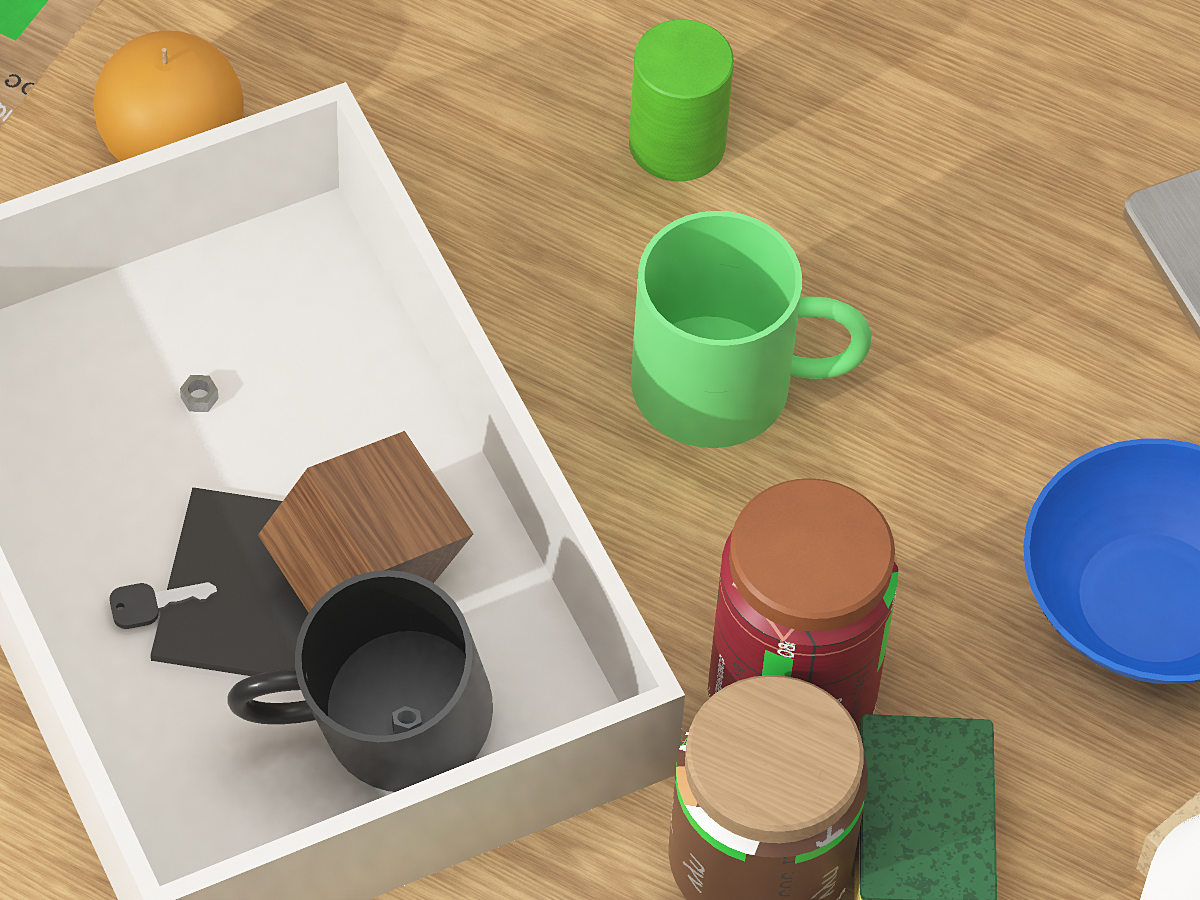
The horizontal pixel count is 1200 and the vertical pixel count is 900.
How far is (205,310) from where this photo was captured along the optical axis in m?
2.141

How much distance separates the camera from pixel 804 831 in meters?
1.888

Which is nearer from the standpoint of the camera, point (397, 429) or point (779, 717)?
point (779, 717)

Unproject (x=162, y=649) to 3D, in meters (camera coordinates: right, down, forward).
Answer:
(-0.205, 0.094, 2.029)

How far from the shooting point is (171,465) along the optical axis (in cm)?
209.1

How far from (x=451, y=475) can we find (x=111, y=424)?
0.168 m

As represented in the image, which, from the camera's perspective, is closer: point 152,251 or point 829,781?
point 829,781

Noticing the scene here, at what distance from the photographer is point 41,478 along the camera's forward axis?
82.06 inches

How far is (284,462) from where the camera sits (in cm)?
209.4

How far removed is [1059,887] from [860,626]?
0.169 meters

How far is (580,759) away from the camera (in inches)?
76.91

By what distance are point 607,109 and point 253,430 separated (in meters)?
0.266

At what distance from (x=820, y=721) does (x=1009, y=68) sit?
1.552 feet

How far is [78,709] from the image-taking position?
2016mm

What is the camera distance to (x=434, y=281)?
2.070 meters

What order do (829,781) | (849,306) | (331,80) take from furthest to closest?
(331,80) → (849,306) → (829,781)

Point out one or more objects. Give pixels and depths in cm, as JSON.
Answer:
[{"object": "cylinder", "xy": [680, 99], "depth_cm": 213.8}]

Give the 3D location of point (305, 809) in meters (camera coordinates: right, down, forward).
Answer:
(-0.136, 0.166, 1.992)
